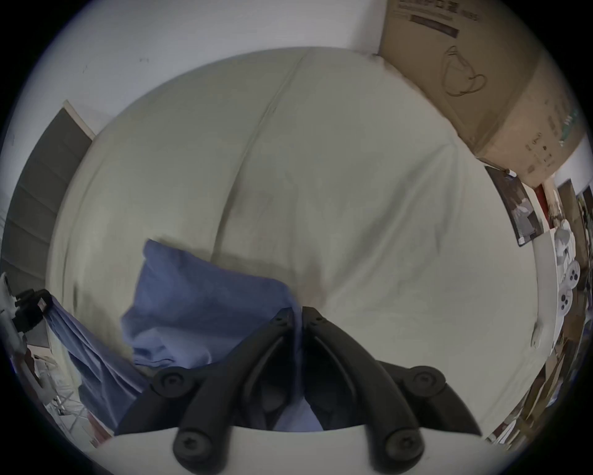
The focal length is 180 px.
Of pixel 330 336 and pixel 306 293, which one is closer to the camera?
pixel 330 336

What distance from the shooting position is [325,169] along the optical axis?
0.549 ft

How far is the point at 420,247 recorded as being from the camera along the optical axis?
13.9cm

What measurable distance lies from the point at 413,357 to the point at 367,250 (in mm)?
110

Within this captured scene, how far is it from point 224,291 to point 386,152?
0.23m

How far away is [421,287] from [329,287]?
0.09 metres

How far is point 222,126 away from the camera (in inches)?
8.03

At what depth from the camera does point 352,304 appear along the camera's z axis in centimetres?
12.8

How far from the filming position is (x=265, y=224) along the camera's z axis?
152 mm

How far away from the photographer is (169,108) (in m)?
0.26

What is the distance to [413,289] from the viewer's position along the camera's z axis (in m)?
0.13

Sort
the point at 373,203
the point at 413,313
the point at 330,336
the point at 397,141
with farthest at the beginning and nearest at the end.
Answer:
the point at 397,141 > the point at 373,203 > the point at 413,313 > the point at 330,336

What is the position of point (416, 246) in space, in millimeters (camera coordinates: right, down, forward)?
(112, 8, 139)

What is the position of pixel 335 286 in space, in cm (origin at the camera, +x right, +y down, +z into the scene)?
(3.1, 3.8, 13.3)

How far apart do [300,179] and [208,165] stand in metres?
0.11

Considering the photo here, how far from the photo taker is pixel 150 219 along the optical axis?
16.4 centimetres

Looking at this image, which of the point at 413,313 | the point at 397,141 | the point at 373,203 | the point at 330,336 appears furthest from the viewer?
the point at 397,141

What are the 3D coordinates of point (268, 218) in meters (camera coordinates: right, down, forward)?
(-0.025, -0.017, 0.154)

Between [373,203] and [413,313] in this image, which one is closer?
[413,313]

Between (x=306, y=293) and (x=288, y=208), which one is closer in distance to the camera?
(x=306, y=293)

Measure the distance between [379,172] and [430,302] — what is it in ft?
0.46

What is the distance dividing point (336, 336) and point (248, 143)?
0.685 feet

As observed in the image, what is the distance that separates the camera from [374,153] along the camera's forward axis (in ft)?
0.57
